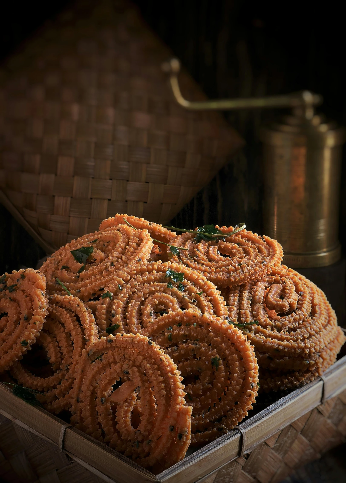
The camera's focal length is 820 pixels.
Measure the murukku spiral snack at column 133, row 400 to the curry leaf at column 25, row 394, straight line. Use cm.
about 7.7 centimeters

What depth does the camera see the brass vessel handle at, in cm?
about 70.6 centimeters

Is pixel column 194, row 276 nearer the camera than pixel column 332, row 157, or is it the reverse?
pixel column 194, row 276

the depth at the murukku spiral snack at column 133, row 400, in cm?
about 47.5 centimeters

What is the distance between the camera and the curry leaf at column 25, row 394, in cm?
about 50.9 centimeters

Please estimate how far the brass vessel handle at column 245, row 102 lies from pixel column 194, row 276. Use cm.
about 22.9 centimeters

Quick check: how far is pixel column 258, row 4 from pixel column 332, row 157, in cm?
about 15.8 centimeters

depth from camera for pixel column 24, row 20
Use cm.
about 79.8 centimeters

